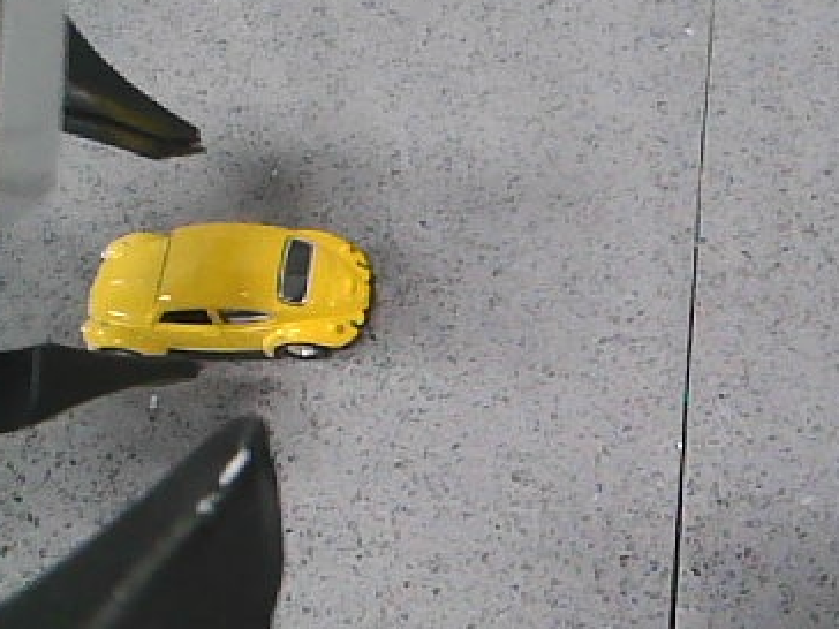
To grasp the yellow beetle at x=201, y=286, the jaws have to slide left.
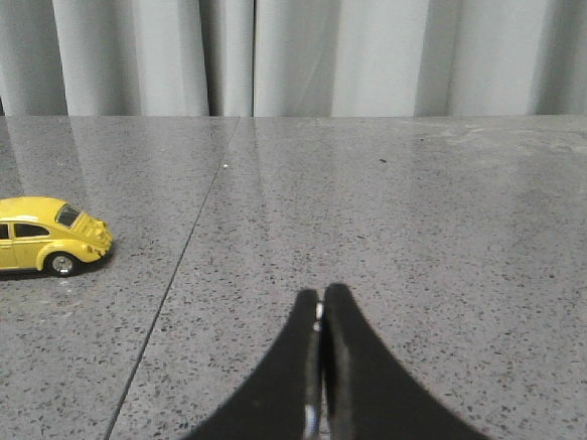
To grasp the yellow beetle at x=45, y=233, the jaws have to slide left.
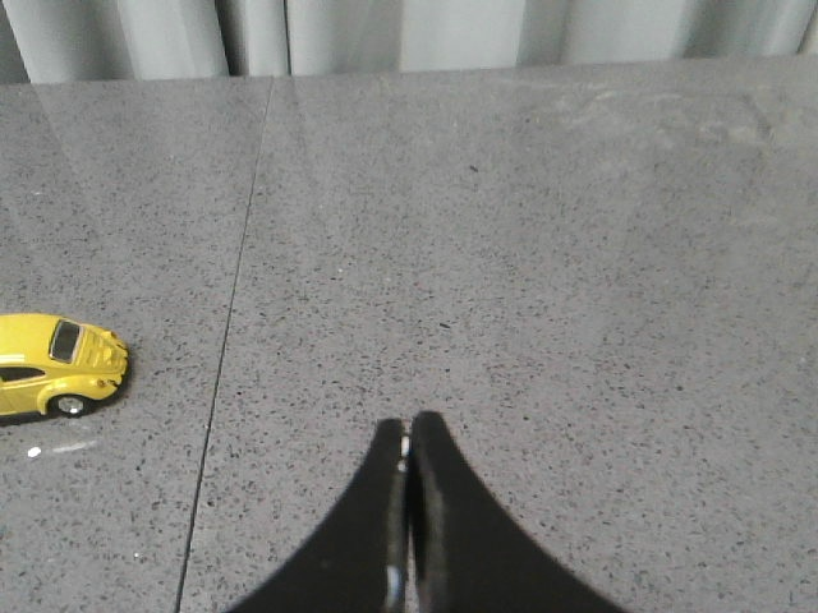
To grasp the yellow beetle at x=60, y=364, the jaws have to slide left.
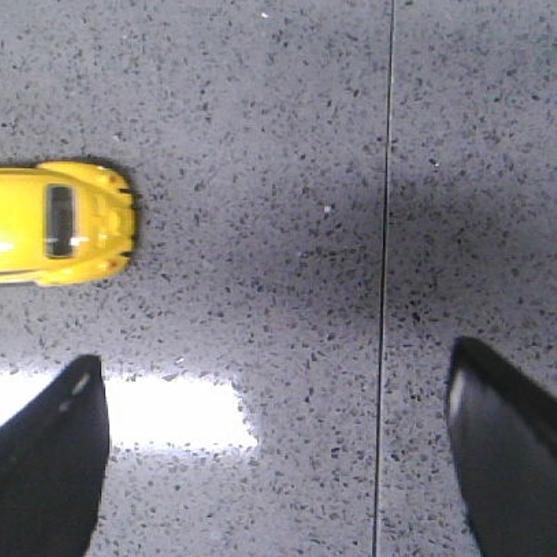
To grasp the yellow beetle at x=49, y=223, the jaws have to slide left.
